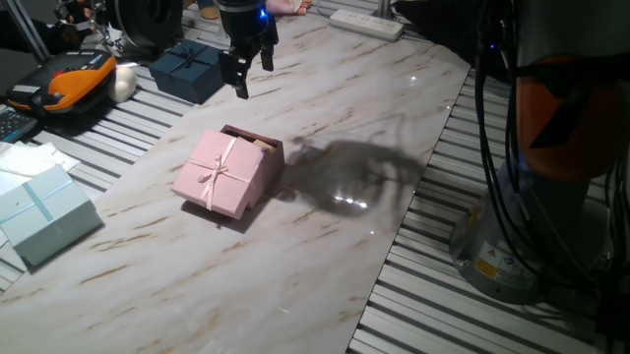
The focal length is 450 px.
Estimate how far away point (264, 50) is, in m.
0.833
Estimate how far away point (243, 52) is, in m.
0.750
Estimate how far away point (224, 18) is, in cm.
71.3
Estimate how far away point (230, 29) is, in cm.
72.3
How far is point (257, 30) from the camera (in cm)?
72.6
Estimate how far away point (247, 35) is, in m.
0.725
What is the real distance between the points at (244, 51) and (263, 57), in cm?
9.6
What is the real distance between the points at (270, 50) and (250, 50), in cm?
7.6
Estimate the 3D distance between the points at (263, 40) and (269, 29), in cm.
4.6
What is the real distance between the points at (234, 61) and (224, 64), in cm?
1.9
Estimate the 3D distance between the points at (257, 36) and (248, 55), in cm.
4.0
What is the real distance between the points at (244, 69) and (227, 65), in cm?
3.4
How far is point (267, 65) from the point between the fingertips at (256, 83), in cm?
4.4
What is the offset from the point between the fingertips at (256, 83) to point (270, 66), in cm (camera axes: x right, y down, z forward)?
2.4, -3.5, 1.5
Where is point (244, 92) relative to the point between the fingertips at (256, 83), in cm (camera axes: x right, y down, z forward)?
-1.6, 2.6, -4.1
